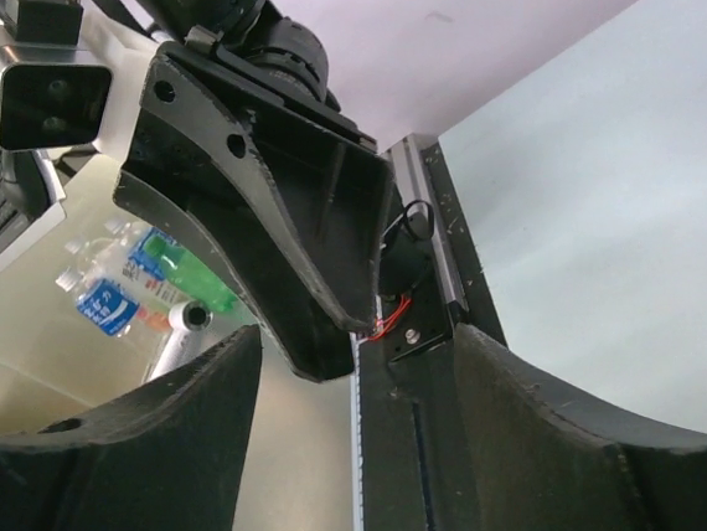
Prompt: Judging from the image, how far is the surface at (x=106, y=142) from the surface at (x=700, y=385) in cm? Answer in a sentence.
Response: The straight-line distance between the surface at (x=106, y=142) and the surface at (x=700, y=385) is 35.5 centimetres.

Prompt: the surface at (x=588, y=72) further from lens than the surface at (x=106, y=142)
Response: yes

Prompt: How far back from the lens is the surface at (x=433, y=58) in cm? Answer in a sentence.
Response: The camera's distance to the surface at (x=433, y=58) comes out to 68.1 centimetres.

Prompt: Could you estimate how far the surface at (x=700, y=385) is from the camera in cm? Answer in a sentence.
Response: Measured from the camera, the surface at (x=700, y=385) is 28.7 centimetres away.

